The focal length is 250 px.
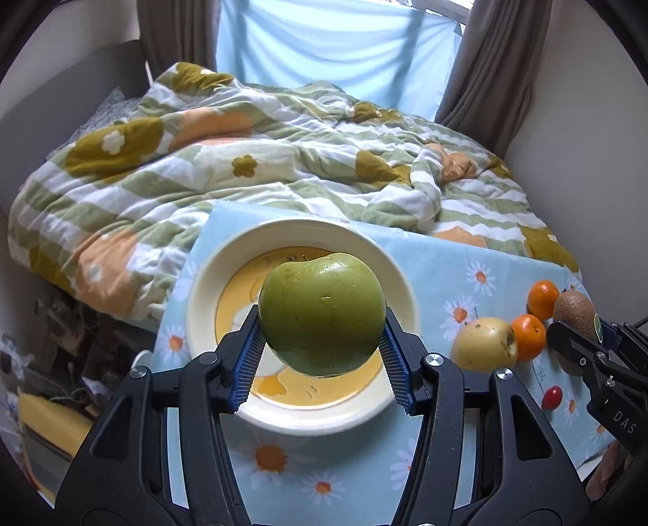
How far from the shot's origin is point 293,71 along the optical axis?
3.716 ft

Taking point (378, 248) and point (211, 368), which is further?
point (378, 248)

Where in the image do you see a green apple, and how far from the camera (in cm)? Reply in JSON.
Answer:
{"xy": [322, 314], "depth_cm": 8.3}

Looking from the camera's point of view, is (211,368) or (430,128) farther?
(430,128)

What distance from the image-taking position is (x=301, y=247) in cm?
26.4

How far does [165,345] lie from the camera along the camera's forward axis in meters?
0.183

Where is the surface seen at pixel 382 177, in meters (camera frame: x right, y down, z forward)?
(0.161, -0.189, 0.646)

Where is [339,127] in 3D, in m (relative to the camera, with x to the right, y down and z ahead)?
(0.063, -0.458, 0.877)

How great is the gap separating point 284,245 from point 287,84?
4.325ft

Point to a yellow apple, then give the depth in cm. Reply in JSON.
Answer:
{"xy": [484, 344], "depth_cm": 17.4}

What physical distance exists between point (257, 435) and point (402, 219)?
0.466 meters

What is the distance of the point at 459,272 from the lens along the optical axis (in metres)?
0.286

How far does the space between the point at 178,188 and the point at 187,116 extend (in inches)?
9.54

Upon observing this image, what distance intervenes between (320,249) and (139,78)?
4.849ft

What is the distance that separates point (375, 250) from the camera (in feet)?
0.802

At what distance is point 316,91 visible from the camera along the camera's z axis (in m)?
0.963

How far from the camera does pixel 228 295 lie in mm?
220

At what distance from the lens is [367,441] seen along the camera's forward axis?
0.162 meters

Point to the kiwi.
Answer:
(573, 310)
